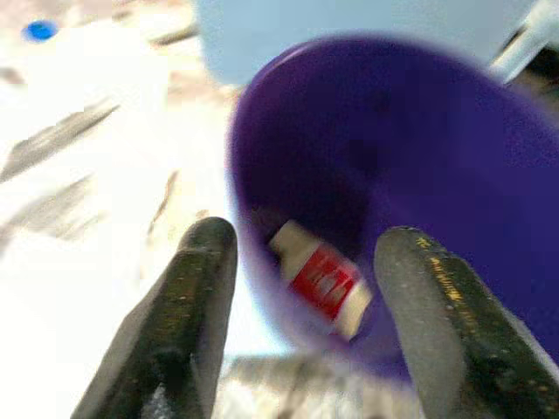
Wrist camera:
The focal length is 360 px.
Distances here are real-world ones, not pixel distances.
distance the point at (114,207) to the point at (458,312)	31.8 inches.
depth to the point at (29,19)	38.8 inches.
range to the point at (114,207)	30.3 inches.
true distance the point at (82,26) to the point at (244,402)	41.8 inches.
direct distance the point at (29,19)–the point at (51,333)	34.2 inches.
the point at (82,26) camera depth	39.5 inches.
